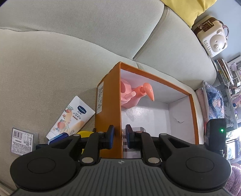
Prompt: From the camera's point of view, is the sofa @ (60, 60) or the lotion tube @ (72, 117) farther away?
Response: the sofa

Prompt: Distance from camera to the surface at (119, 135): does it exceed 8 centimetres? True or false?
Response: true

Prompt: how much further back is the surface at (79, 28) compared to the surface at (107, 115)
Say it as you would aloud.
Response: eleven centimetres

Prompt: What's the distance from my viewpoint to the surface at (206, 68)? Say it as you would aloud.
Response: sixty-four centimetres

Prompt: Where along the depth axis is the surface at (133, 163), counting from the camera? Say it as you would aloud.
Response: six centimetres

